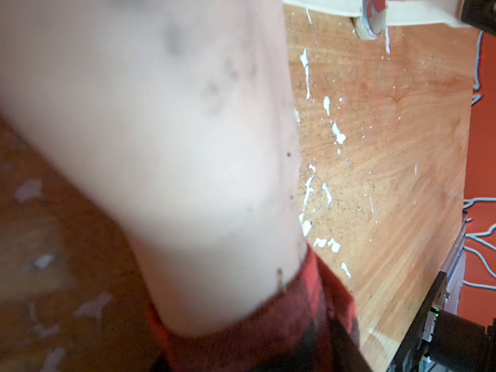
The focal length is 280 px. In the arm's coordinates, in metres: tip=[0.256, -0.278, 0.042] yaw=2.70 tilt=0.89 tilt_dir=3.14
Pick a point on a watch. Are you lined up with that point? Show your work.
Watch: at (361, 1)
Spot straight below the gripper: (215, 304)
Error right in the picture ≈ 0.099 m
Error up in the picture ≈ 0.132 m
Picture right, in the arm's axes = (cos(yaw), sin(yaw)) = (cos(2.70), sin(2.70)) = (-0.904, 0.427)
Picture up, in the arm's axes = (-sin(yaw), cos(yaw)) = (-0.427, -0.904)
Move = error right * picture right + error up * picture up = 0.099 * (-0.904, 0.427) + 0.132 * (-0.427, -0.904) = (-0.146, -0.077) m
Target = tip + move = (0.256, -0.278) + (-0.146, -0.077) = (0.110, -0.355) m
Length of the move = sqrt((-0.146)^2 + (-0.077)^2) = 0.165 m
Lined up (within 0.02 m)? 0.165 >= 0.02, so no
